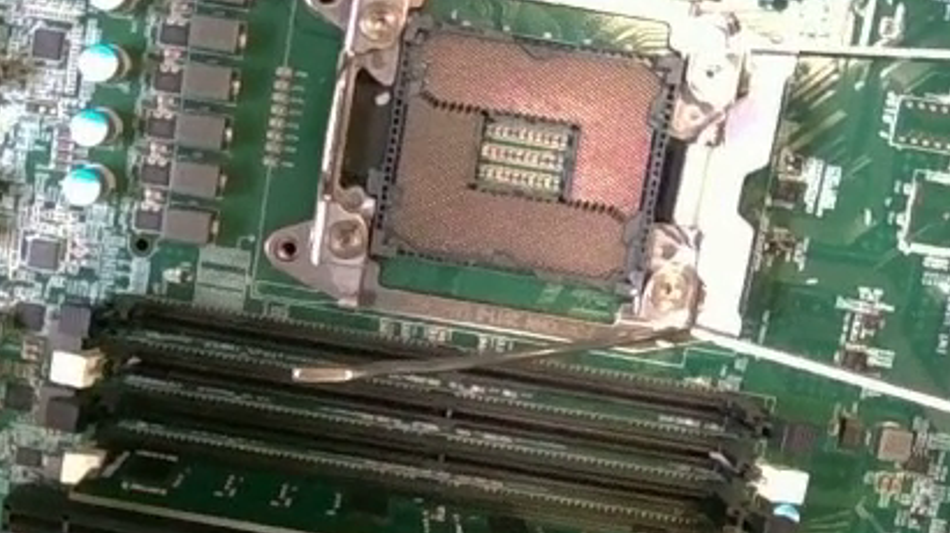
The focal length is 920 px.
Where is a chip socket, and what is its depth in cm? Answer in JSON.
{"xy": [527, 142], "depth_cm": 19.7}
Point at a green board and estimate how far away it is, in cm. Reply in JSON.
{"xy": [918, 147], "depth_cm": 19.5}
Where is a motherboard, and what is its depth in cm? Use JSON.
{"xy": [691, 77], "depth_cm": 19.2}
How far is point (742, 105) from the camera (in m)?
0.19
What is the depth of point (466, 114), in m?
0.20
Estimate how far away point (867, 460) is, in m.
0.20
